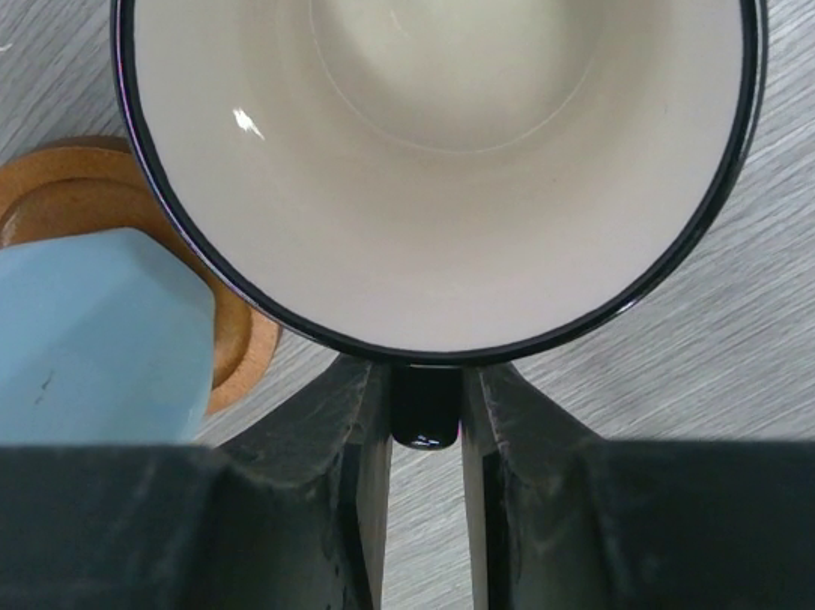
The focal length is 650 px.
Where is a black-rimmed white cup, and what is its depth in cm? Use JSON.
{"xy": [441, 69], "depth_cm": 15.6}
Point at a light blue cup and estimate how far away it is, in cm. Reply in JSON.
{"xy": [51, 350], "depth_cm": 14.6}
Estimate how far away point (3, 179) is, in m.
0.201
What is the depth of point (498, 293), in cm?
11.4
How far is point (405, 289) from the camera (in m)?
0.117
